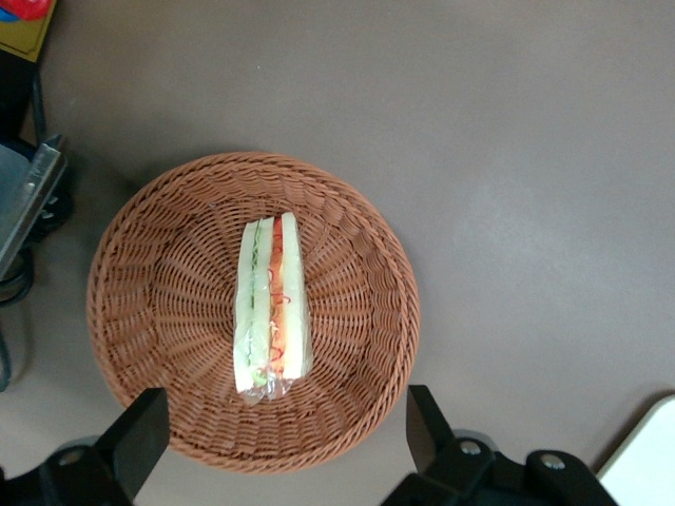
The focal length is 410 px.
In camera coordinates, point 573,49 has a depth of 14.3 in.
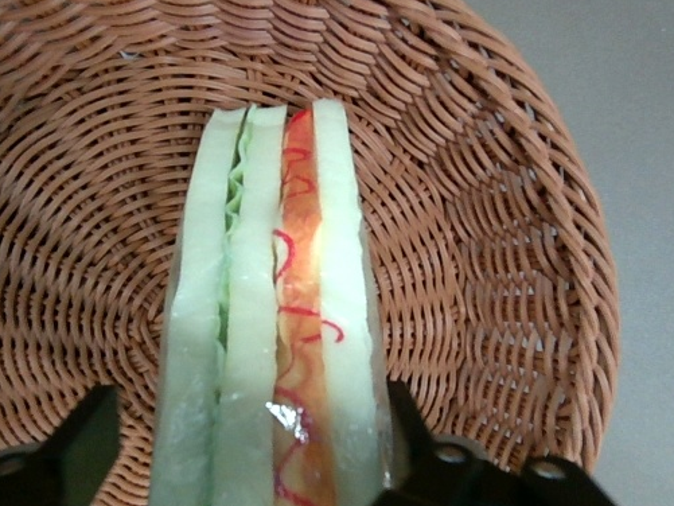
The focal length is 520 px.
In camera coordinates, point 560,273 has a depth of 7.1 in.
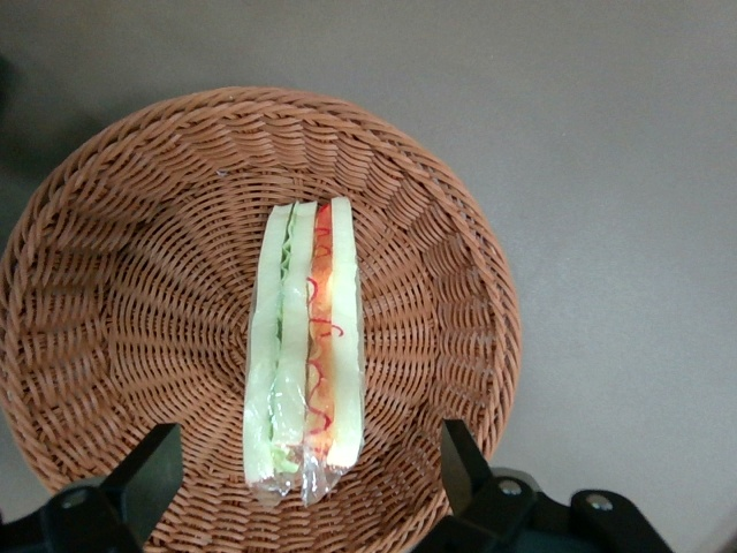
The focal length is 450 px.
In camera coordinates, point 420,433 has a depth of 11.8 in.
